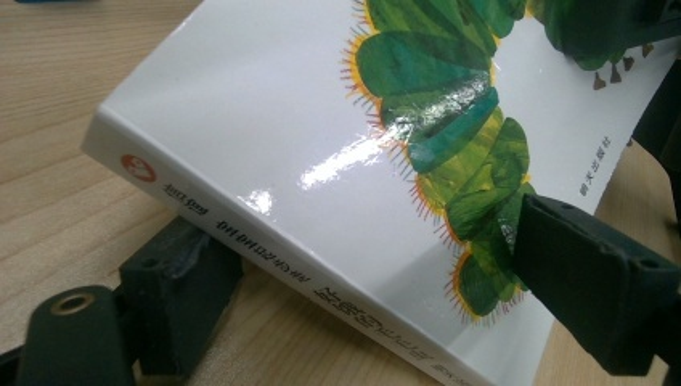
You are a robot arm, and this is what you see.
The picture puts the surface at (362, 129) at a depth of 79 mm.
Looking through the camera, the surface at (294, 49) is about 75 mm away.
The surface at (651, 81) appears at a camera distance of 159 mm.
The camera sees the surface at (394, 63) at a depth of 85 mm.
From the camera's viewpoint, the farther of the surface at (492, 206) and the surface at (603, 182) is the surface at (603, 182).
